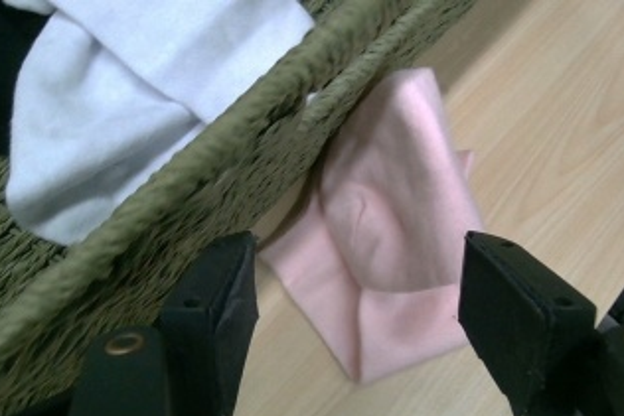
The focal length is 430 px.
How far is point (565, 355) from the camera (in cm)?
7.1
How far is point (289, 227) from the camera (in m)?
0.20
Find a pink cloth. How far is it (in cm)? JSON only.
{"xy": [366, 261], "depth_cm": 18.5}
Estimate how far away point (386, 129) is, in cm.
16.5
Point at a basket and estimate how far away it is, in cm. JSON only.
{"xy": [2, 314], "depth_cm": 7.4}
